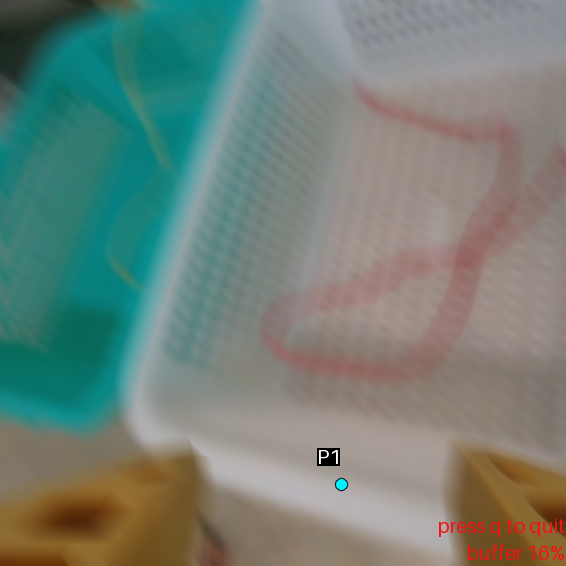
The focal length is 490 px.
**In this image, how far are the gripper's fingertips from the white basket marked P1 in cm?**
12

